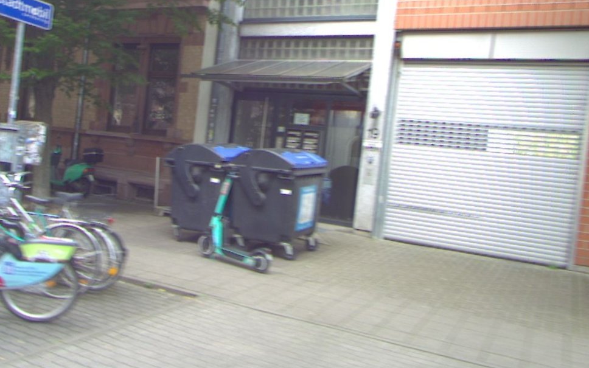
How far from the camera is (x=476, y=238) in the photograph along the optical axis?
11.0 metres

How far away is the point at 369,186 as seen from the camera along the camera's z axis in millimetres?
11519

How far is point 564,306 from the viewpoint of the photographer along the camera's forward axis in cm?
764

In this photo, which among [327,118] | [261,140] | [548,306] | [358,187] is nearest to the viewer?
[548,306]

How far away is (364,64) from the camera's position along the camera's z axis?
11.6 meters

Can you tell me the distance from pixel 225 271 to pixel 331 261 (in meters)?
1.91

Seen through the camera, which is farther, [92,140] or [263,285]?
[92,140]

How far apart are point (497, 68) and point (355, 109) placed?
3.53 metres

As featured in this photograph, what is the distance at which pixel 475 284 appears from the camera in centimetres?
823

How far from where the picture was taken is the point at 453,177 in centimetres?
1115

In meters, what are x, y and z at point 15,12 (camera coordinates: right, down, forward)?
(-3.21, -1.91, 6.54)

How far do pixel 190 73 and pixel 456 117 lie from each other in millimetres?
5641

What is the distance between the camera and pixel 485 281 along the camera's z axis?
8493 millimetres

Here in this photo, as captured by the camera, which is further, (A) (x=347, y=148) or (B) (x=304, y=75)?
(A) (x=347, y=148)

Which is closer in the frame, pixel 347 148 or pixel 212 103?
pixel 212 103

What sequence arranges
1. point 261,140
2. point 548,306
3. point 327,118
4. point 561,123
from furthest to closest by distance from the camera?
1. point 261,140
2. point 327,118
3. point 561,123
4. point 548,306

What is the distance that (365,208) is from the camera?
1153 cm

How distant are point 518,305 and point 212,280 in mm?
3567

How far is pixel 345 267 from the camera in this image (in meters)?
8.33

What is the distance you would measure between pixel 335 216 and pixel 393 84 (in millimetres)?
3629

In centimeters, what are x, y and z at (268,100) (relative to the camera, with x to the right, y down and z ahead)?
(-57, -170, 1271)

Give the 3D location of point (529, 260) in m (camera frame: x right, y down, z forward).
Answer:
(3.84, 1.21, 10.65)

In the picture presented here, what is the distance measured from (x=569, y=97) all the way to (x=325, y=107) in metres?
5.16
